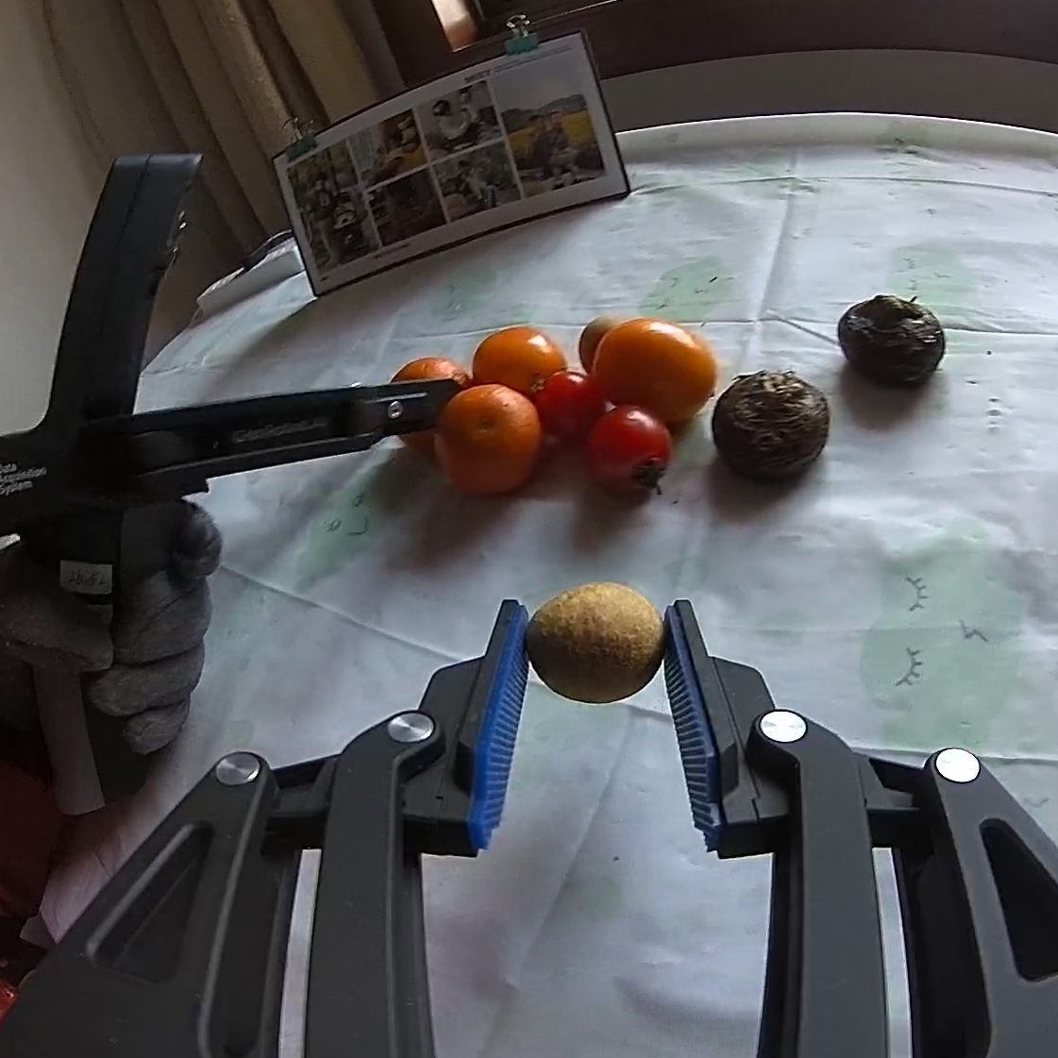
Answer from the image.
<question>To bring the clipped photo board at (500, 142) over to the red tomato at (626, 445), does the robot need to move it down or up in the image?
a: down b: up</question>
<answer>a</answer>
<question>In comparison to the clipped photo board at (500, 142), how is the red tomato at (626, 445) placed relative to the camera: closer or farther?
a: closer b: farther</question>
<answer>a</answer>
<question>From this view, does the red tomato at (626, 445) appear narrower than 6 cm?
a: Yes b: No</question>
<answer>a</answer>
